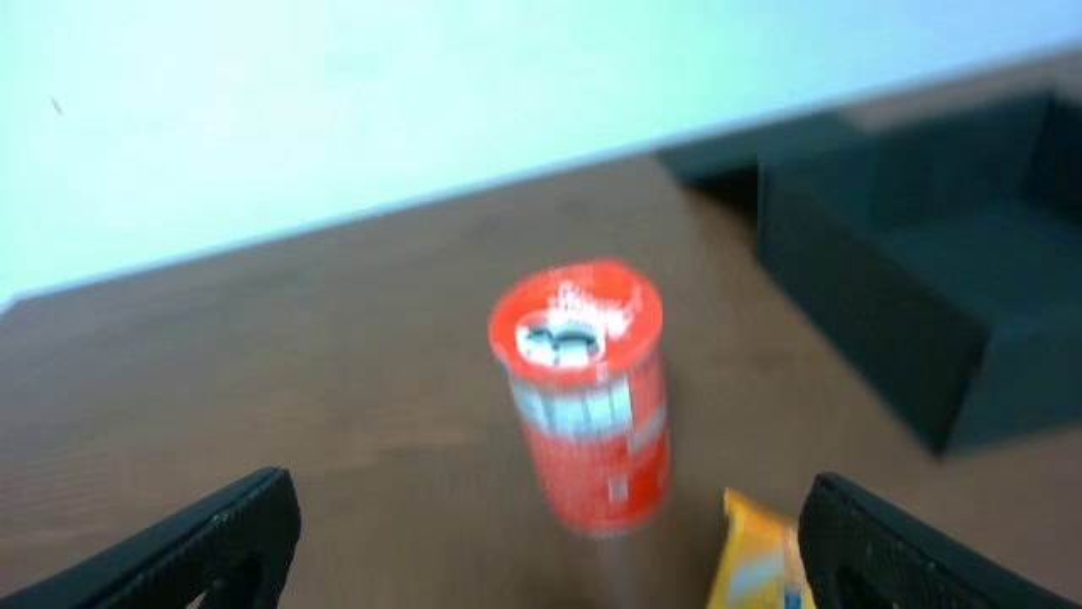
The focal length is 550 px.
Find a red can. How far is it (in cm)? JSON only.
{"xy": [577, 320], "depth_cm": 22.6}
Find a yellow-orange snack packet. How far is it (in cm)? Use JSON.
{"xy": [761, 582], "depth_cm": 20.1}
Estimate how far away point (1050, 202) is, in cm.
36.0
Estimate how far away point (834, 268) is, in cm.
30.0
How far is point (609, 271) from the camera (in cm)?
24.4
